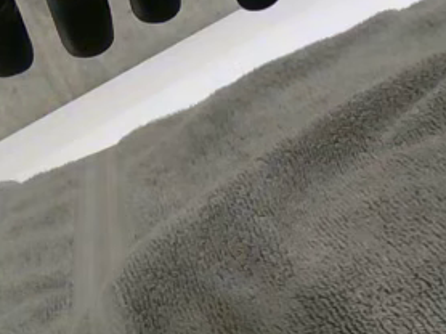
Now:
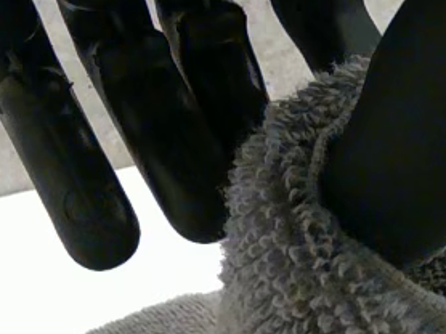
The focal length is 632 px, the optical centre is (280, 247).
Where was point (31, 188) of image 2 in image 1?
out of view
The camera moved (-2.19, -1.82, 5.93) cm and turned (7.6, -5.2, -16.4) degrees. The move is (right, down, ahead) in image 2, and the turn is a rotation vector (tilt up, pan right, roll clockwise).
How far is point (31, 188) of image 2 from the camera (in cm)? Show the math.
Match in image 1: out of view, so can't triangulate
Depth ≈ 62.4 cm
